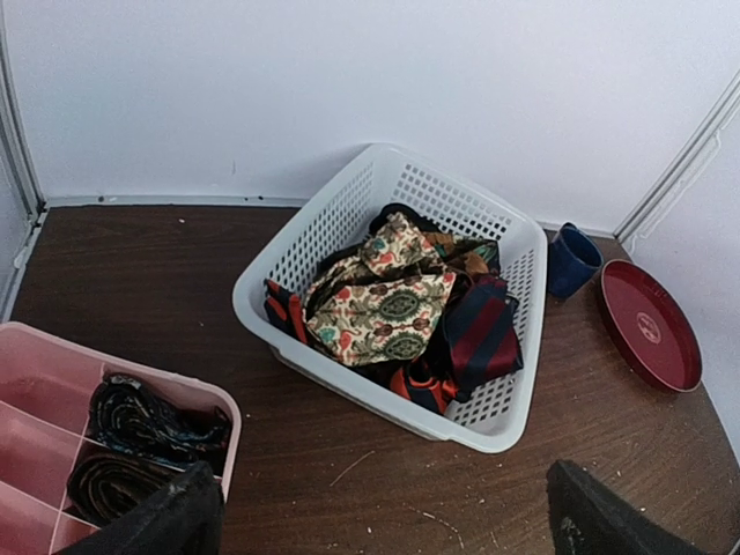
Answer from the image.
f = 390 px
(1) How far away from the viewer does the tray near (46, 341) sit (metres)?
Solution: about 0.229 m
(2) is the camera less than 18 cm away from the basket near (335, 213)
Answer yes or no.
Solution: no
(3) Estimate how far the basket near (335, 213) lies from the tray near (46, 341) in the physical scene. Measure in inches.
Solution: about 12.7 in
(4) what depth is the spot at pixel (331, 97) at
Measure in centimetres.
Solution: about 44.8 cm
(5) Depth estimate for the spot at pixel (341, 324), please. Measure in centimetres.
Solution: about 34.7 cm
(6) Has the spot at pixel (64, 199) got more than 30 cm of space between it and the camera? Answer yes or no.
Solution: yes
